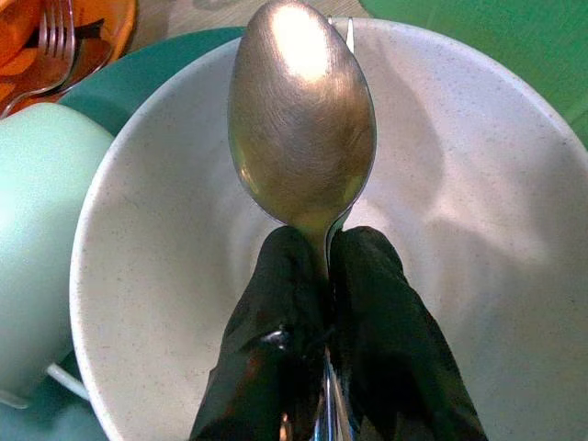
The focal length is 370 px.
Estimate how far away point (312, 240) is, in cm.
9.3
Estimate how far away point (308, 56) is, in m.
0.090
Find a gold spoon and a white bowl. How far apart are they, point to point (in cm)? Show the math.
Gold spoon: pixel (301, 110), depth ≈ 9.1 cm
White bowl: pixel (478, 230), depth ≈ 13.0 cm
Difference in the image plane ≈ 7.0 cm
Depth difference = 13.0 − 9.1 = 3.9 cm
Distance = √(difference in the image plane² + depth difference²) = √(7.0² + 3.9²) = 8.0 cm
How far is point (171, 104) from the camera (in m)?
0.106
